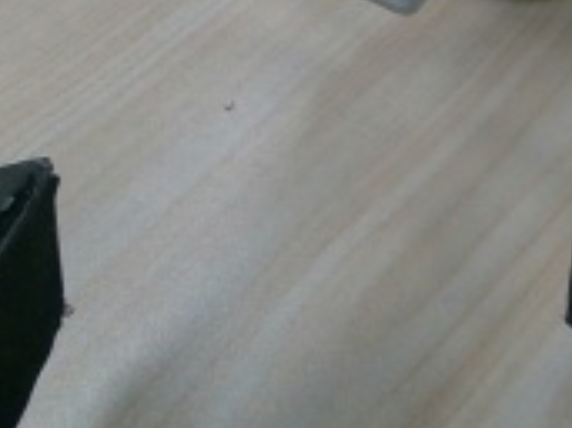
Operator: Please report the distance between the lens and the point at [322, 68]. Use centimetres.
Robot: It's roughly 16.0 cm from the lens.
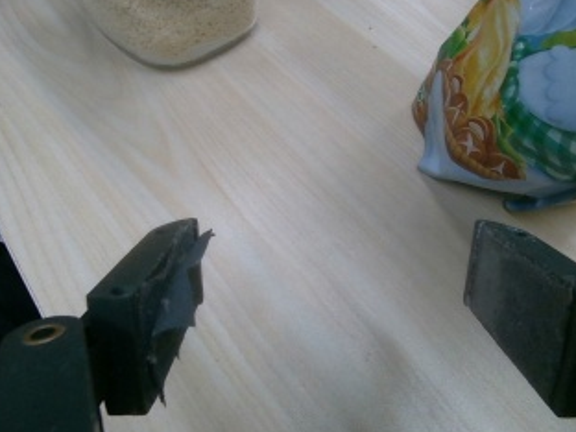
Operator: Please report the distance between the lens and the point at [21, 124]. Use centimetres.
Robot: It's roughly 17.1 cm from the lens.
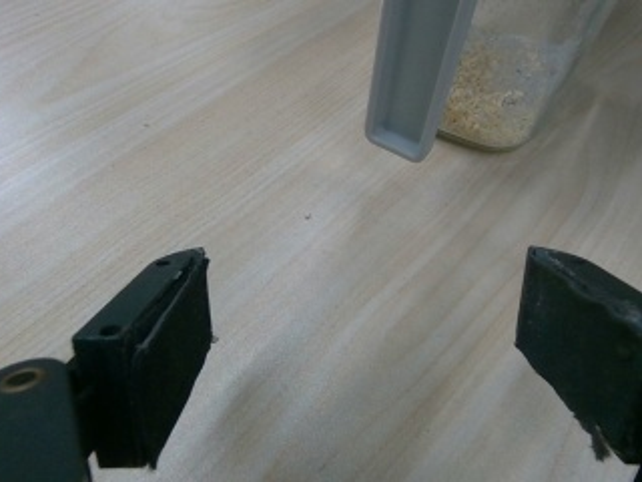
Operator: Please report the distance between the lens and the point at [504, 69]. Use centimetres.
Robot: It's roughly 14.3 cm from the lens.
